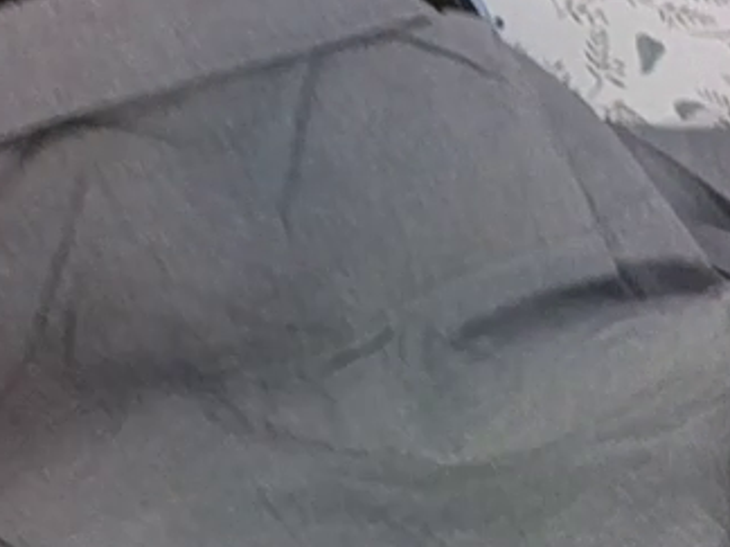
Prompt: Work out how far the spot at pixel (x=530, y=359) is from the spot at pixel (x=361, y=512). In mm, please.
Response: about 90 mm

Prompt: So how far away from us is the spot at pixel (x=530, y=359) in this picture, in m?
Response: about 0.249 m

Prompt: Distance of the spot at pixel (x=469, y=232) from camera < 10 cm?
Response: no

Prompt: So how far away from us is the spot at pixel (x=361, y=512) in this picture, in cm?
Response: about 28.2 cm

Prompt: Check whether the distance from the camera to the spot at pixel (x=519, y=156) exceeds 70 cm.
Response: no

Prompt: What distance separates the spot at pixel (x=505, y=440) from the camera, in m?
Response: about 0.250 m

